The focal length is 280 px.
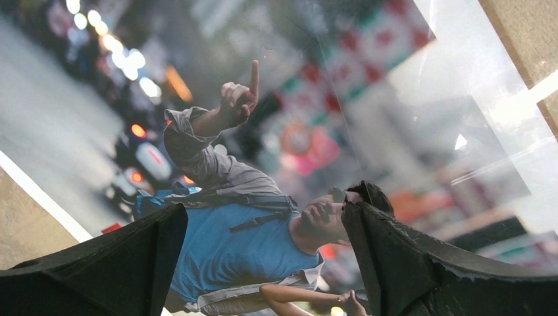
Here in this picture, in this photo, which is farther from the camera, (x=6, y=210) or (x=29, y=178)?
(x=6, y=210)

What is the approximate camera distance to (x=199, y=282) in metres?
0.216

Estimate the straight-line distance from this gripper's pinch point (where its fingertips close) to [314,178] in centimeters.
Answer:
2.9

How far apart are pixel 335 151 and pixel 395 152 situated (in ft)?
0.093

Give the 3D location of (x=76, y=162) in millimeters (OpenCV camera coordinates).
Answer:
(-145, 1, 196)

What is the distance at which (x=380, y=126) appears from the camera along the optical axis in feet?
0.429

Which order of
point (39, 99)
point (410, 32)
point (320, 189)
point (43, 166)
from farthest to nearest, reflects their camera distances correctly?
point (43, 166) > point (39, 99) > point (320, 189) > point (410, 32)

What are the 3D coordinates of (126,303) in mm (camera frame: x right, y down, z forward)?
(-52, 47, 93)

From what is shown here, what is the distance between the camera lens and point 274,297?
0.200 meters

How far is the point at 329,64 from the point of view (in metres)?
0.125

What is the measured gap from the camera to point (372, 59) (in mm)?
120

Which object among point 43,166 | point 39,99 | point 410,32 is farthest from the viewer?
point 43,166

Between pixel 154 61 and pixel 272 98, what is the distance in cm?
6.7

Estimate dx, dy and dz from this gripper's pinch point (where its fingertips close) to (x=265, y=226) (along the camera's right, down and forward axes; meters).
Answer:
(-0.003, 0.015, 0.027)

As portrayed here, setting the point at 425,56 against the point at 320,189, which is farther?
the point at 320,189

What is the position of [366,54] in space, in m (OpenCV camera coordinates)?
(0.036, -0.045, 0.120)

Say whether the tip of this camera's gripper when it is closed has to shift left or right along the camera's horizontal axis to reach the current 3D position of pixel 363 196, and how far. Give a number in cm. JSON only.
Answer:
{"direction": "right", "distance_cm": 5.0}

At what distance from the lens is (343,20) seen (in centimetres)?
11.7

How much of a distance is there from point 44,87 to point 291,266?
0.634ft

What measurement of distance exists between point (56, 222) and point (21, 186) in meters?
0.039

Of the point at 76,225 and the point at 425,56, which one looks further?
the point at 76,225

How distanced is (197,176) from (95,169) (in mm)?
81

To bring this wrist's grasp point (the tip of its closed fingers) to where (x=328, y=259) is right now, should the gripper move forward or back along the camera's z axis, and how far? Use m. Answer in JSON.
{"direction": "forward", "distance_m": 0.024}

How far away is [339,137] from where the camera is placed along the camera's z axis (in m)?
0.138

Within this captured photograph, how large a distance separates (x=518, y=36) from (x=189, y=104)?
14.9 centimetres

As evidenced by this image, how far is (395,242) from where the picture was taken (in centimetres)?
9.7

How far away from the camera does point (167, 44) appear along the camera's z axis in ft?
0.468
